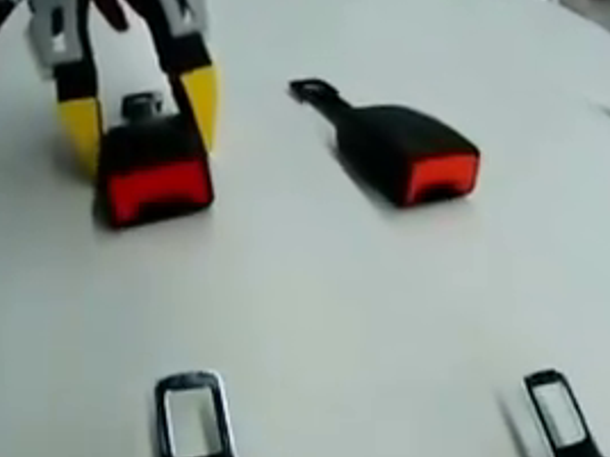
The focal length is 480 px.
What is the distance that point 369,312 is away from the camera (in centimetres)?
18.0

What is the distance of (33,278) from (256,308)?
0.330 ft

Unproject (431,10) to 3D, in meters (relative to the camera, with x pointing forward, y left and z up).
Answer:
(0.610, -0.184, 0.313)

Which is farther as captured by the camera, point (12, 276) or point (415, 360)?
point (12, 276)

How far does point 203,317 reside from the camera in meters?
0.173

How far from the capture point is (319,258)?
201 millimetres

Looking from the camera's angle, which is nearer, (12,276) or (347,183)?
(12,276)

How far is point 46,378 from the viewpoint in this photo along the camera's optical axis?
0.480ft

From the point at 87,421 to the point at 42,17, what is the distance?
0.204 m

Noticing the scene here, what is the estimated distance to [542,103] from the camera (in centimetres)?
38.0

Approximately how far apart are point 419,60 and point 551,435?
1.167 ft

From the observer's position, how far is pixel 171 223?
8.44 inches

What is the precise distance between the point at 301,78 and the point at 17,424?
0.304 metres

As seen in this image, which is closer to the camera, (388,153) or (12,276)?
(12,276)

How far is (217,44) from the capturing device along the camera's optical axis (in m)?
0.426

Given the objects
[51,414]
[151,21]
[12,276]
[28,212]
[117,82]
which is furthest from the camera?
[117,82]

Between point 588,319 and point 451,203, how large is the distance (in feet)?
0.291

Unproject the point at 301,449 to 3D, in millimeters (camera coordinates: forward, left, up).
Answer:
(135, 0, -66)

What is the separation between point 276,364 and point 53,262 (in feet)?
0.371

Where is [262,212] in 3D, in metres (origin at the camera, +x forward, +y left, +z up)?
(0.223, 0.019, 0.007)

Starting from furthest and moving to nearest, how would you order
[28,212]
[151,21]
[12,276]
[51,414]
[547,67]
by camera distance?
[547,67] > [151,21] > [28,212] > [12,276] > [51,414]

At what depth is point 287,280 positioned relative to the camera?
0.622ft

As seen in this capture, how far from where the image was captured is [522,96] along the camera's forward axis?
1.252ft
